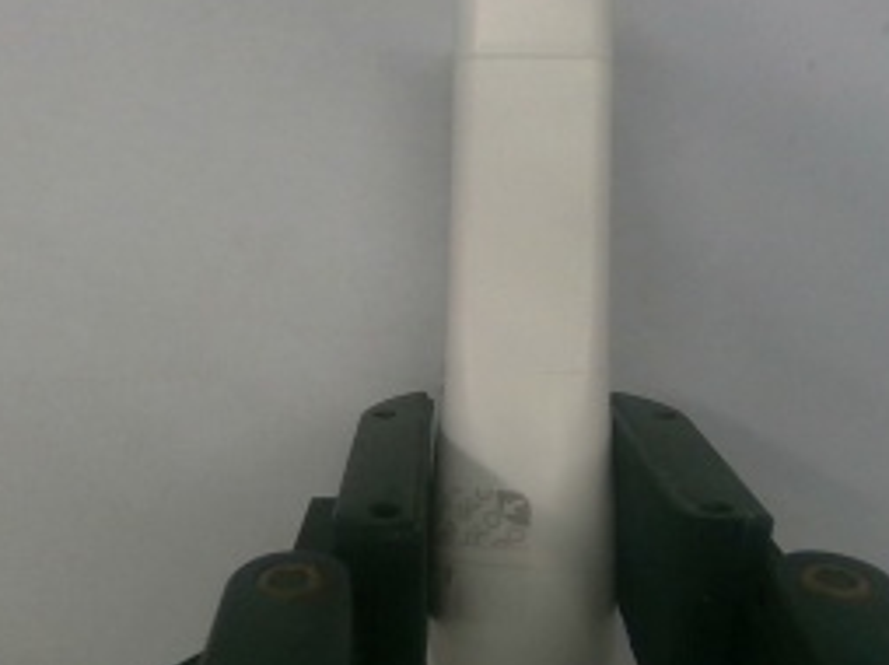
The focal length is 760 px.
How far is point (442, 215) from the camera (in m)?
0.112
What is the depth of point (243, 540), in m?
0.113
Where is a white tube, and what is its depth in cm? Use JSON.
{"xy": [523, 617], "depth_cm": 7.9}
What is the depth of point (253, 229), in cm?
11.2
